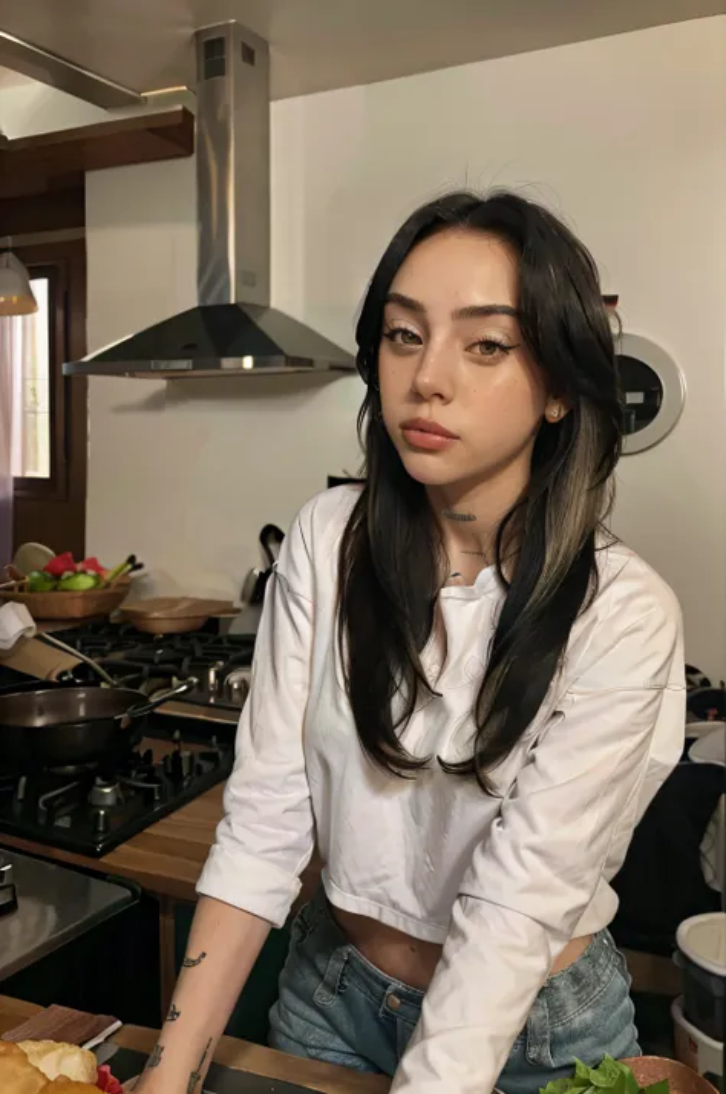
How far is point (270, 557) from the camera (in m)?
2.455
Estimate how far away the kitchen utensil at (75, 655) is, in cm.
170.5
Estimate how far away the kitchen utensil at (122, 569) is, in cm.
250.6
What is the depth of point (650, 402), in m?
2.023
